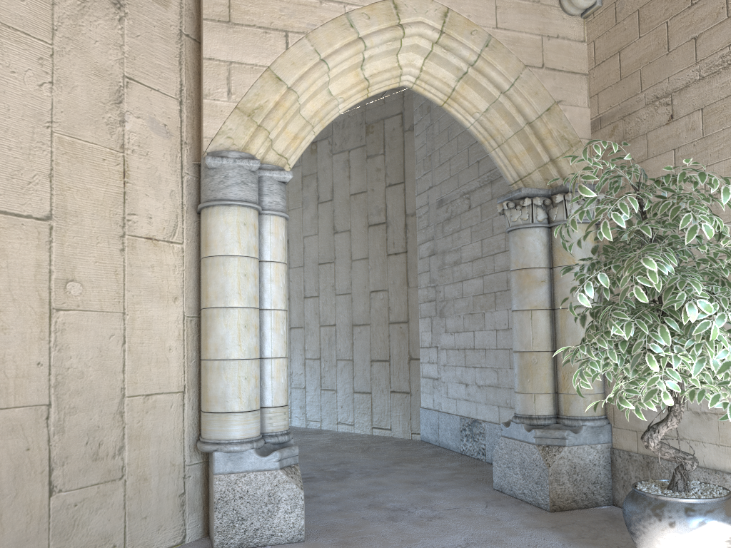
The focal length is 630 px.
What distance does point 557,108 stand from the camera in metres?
3.50

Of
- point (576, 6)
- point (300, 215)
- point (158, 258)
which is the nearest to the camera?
point (158, 258)

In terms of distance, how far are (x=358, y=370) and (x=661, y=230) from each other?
381cm

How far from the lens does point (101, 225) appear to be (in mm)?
2547

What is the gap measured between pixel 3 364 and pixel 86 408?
0.38 m

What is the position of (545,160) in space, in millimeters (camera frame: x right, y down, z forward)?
(1005, -802, 3540)

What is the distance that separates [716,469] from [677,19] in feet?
6.80

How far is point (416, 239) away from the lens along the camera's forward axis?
5.95 metres

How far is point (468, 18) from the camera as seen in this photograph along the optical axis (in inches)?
133

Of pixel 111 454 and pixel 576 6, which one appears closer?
pixel 111 454

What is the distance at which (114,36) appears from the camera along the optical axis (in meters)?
2.65

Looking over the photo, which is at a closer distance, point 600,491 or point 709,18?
point 709,18

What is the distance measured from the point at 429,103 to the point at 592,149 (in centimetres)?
243

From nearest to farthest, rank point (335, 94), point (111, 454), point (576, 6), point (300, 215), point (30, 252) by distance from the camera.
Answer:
point (30, 252), point (111, 454), point (335, 94), point (576, 6), point (300, 215)

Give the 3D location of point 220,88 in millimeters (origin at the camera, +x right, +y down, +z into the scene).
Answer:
(-672, -993, 2924)

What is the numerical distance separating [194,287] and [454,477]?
2187 mm

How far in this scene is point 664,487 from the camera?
239cm

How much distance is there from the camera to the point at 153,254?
2770 mm

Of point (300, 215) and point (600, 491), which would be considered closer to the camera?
point (600, 491)

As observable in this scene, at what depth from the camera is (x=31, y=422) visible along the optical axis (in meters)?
2.25

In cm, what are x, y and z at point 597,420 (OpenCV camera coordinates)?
(123, 62, 336)

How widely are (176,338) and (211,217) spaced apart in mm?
568

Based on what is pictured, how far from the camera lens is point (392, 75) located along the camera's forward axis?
11.1ft
